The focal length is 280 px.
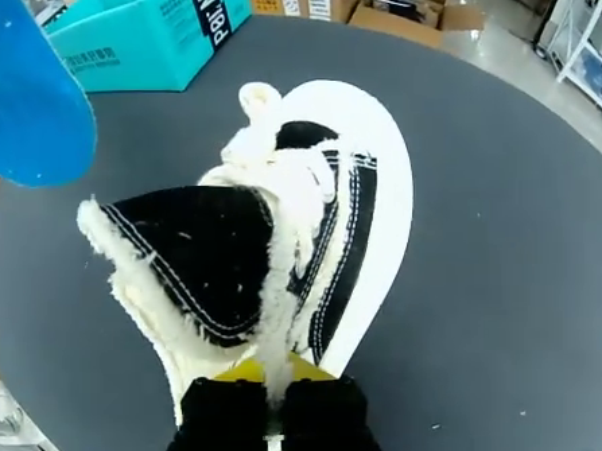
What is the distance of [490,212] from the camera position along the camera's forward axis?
24.1 cm

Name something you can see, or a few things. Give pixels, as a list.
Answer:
- shoe [326, 255]

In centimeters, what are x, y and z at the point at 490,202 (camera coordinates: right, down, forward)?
(19.7, -2.6, 24.5)

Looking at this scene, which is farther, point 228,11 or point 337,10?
point 337,10

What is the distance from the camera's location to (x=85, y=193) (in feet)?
0.886

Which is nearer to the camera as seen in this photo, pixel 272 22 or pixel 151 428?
pixel 151 428

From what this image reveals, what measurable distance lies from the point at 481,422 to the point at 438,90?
1.209ft

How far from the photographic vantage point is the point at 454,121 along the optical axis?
285 mm

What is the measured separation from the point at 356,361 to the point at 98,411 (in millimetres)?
250

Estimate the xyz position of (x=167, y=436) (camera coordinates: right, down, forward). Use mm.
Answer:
(-110, 183, 174)

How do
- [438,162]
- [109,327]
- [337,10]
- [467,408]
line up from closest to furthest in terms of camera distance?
[467,408] < [109,327] < [438,162] < [337,10]

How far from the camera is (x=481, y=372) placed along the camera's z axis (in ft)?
0.610

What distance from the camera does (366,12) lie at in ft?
3.733

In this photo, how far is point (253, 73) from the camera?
1.062ft

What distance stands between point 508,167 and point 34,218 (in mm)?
613

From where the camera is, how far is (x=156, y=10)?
207 millimetres

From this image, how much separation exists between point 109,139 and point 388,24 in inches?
55.24

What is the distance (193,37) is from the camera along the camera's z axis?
0.932 feet
